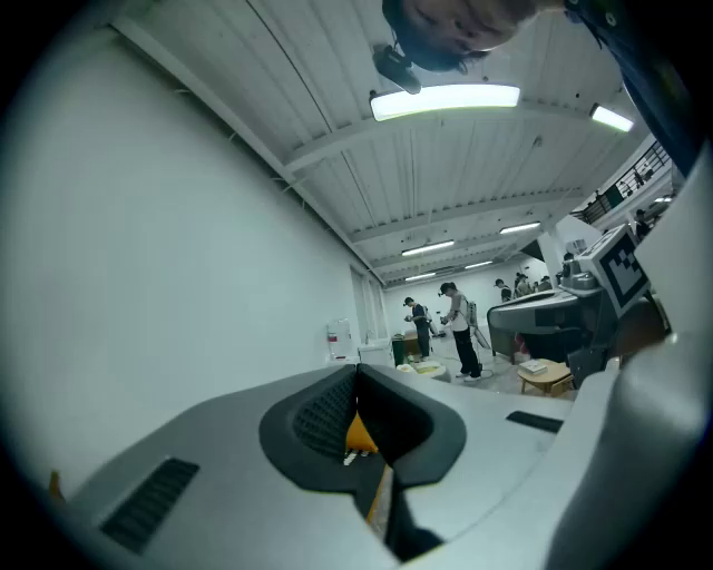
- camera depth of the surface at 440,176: 81.8 in
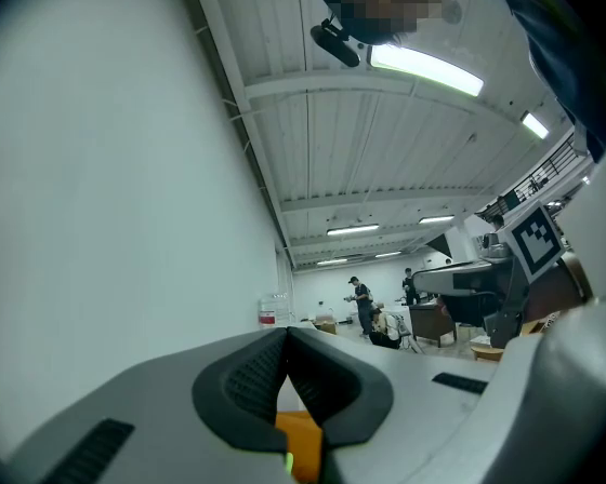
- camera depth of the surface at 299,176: 97.2 in
